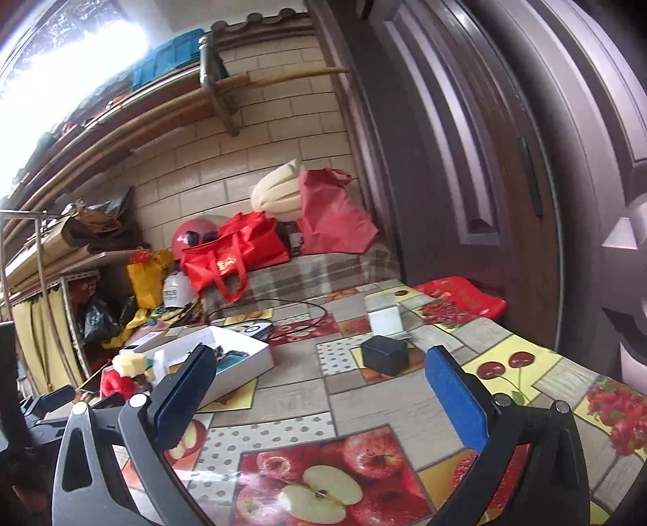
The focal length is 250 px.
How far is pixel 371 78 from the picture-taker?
0.773 metres

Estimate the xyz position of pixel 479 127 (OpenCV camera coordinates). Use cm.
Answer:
(42.9, -39.6, 48.2)

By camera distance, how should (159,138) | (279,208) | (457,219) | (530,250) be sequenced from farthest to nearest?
(159,138), (279,208), (457,219), (530,250)

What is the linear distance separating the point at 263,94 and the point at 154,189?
79.2cm

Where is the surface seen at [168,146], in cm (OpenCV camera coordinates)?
(-85.3, -71.9, 107.4)

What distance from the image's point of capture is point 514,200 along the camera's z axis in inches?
13.47

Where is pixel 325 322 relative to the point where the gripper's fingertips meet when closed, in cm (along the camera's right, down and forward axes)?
(1.1, 7.2, 43.7)

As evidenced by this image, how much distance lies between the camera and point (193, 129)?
1.078m

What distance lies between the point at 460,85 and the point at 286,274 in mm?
837

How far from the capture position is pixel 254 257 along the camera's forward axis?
0.844 metres

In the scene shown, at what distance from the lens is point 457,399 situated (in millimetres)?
72

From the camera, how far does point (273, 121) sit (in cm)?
111.8

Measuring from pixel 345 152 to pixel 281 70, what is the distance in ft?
2.096

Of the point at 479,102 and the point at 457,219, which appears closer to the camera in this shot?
the point at 479,102

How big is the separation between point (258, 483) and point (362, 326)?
373 millimetres

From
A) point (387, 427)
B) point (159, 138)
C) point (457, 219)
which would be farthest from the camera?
point (159, 138)

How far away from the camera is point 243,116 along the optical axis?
109.9 centimetres

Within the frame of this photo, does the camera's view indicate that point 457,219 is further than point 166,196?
No

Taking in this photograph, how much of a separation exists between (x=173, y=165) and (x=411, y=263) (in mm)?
1274

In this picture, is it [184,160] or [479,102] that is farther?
[184,160]

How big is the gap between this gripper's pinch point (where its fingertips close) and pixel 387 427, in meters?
0.162

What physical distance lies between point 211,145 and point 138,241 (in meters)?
0.642

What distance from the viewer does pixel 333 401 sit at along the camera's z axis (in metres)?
0.281

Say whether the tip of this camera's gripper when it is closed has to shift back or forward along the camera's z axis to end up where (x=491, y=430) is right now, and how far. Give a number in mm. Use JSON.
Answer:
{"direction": "back", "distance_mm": 78}

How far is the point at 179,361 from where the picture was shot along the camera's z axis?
0.464 metres

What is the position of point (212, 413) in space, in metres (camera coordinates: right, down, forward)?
(-0.147, 0.190, 0.280)

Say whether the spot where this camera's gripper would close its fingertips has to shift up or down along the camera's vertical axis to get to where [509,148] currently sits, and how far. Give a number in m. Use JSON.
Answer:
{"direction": "up", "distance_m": 0.264}
